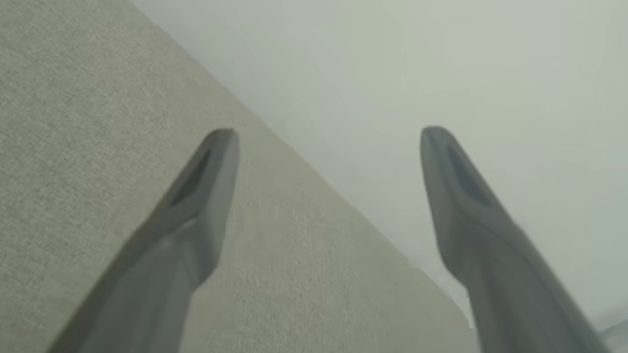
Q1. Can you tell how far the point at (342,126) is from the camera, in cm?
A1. about 71.2 cm

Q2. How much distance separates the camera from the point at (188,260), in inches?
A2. about 3.3 in

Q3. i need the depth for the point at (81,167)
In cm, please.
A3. about 26.0 cm

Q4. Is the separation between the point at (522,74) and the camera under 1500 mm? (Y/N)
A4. Y

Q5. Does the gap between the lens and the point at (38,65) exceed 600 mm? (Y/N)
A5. N

